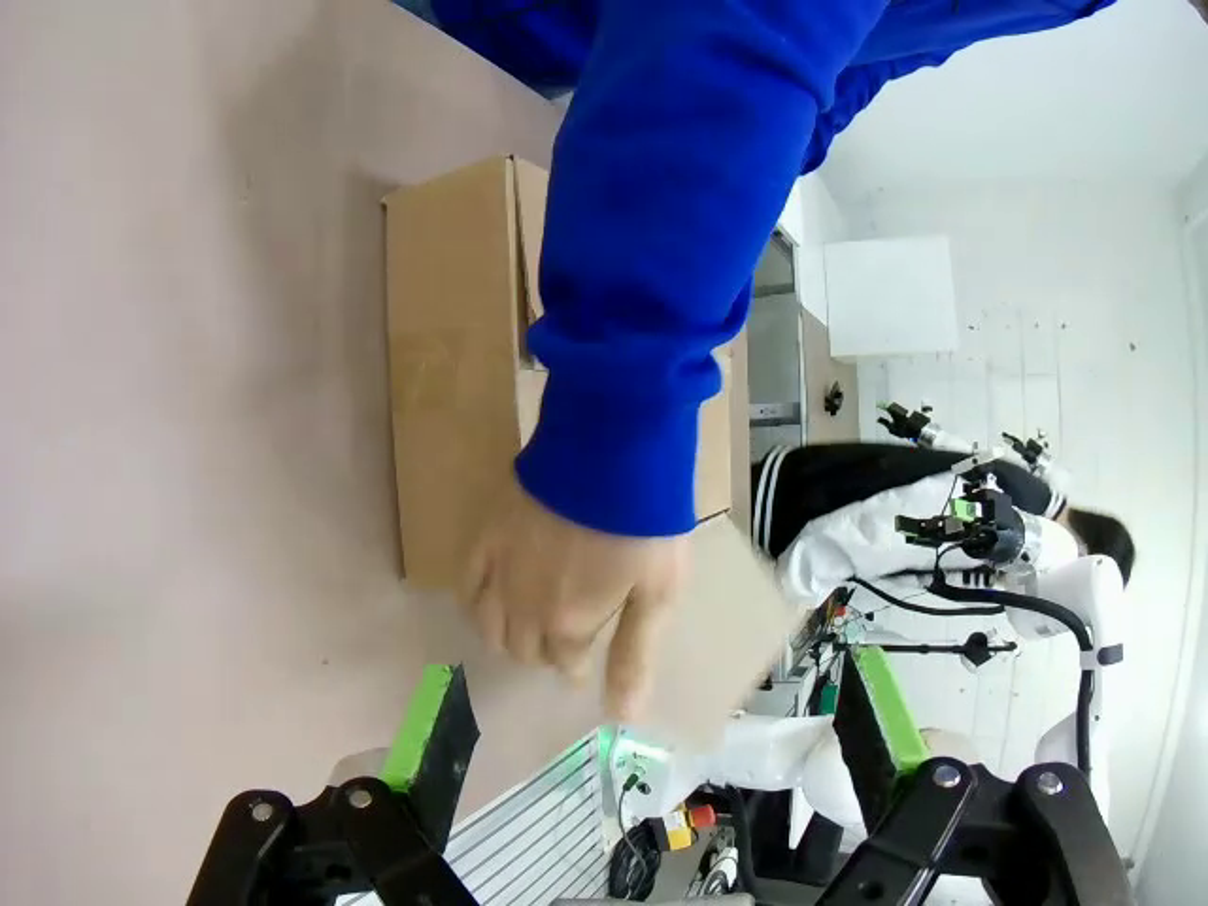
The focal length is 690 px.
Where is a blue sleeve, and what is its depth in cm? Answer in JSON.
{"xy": [699, 102], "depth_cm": 24.9}
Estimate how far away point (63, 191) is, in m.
0.221
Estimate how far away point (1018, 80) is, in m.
1.671
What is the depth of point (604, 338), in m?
0.281
